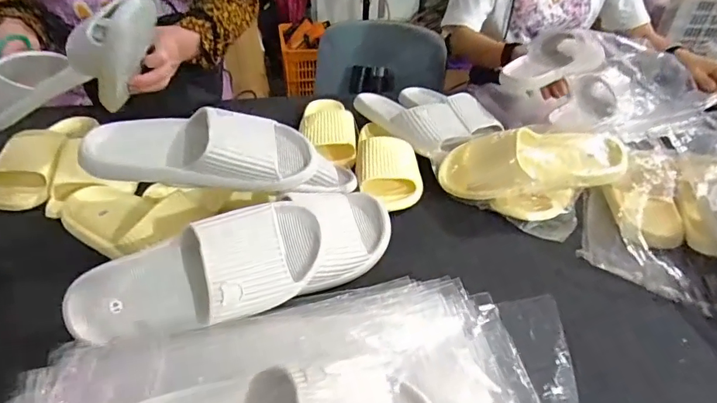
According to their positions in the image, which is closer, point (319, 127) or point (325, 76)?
point (319, 127)

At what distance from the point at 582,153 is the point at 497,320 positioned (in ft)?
1.103

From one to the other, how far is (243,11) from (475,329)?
0.753 metres

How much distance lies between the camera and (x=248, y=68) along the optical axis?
84.77 inches

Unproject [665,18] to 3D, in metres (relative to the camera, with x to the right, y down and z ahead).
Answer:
(1.424, -0.851, 2.171)

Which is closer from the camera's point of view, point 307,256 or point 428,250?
point 307,256

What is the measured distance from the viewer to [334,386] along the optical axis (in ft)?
1.188

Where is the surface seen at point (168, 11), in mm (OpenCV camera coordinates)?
(-359, -358, 883)

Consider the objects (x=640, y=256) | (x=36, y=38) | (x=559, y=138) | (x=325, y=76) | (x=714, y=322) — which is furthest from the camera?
(x=325, y=76)

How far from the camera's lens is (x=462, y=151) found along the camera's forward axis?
2.321ft

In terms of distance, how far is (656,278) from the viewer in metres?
0.570

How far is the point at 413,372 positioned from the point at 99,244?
15.68 inches

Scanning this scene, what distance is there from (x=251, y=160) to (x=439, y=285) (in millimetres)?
255

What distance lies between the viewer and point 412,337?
44.8 centimetres

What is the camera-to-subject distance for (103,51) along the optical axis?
548 mm

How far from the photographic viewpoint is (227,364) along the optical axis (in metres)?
0.426

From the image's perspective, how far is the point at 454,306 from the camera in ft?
1.613

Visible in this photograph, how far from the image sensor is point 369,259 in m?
0.578

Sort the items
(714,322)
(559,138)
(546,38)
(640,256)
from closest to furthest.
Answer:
(714,322), (640,256), (559,138), (546,38)

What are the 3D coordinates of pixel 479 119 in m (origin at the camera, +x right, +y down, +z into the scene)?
(0.219, -0.149, 0.847)

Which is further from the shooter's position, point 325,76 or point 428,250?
point 325,76

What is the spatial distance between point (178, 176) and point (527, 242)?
45.8cm

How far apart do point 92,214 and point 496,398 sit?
20.32 inches
